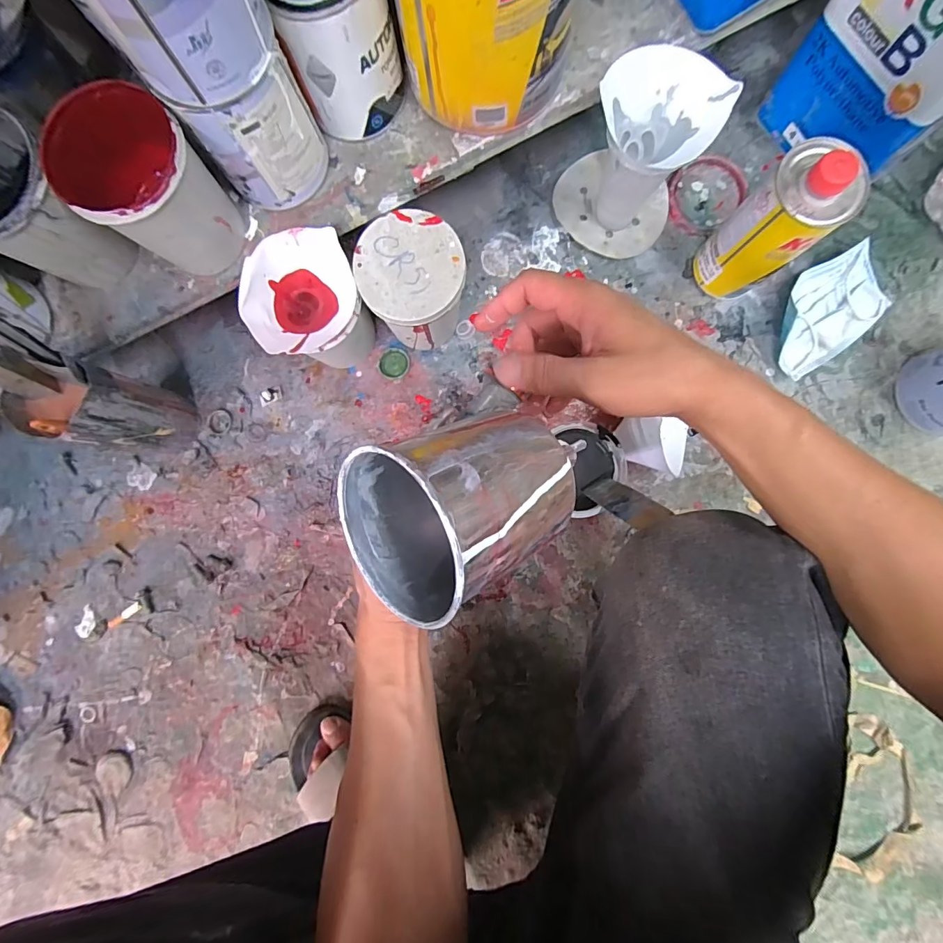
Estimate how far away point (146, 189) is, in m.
0.366
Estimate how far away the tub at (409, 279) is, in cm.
52.2
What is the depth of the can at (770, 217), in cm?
48.8
